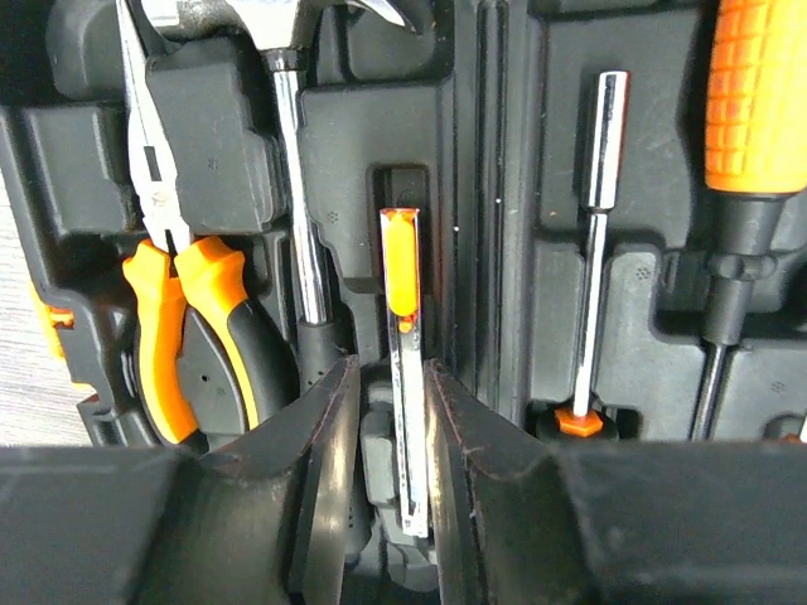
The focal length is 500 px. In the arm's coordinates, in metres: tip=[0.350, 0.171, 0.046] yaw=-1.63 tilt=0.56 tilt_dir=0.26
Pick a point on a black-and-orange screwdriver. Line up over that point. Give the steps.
Black-and-orange screwdriver: at (758, 78)
Where the gripper would land: (393, 358)
Offset right in the image ~ 0.084 m
Offset up in the image ~ 0.078 m
Image right, in the arm's axes = (cos(yaw), sin(yaw)) = (cos(-1.63), sin(-1.63)) = (-0.059, -0.998)
Image up, in the arm's axes = (-sin(yaw), cos(yaw)) = (0.998, -0.059)
Move = offset right * image right + offset up * image up = 0.084 * (-0.059, -0.998) + 0.078 * (0.998, -0.059) = (0.073, -0.088) m
New position = tip + move = (0.350, 0.171) + (0.073, -0.088) = (0.423, 0.083) m
Distance to move = sqrt(0.073**2 + (-0.088)**2) = 0.114 m
Already lined up (within 0.02 m)? 0.114 >= 0.02, so no
